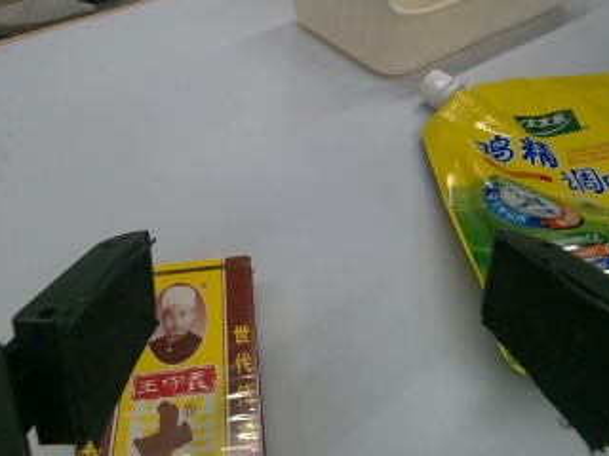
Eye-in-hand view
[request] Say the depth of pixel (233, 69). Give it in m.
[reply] Around 0.306 metres.
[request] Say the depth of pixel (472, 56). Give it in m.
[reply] Around 0.318 metres.
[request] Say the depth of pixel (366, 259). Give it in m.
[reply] Around 0.197 metres.
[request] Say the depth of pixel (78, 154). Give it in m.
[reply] Around 0.242 metres.
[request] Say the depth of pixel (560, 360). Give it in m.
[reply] Around 0.077 metres.
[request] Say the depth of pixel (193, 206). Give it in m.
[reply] Around 0.217 metres.
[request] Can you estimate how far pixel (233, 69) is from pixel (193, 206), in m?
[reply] Roughly 0.139 metres in a straight line.
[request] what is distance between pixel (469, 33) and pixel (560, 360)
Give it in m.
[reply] Estimated: 0.281 metres.
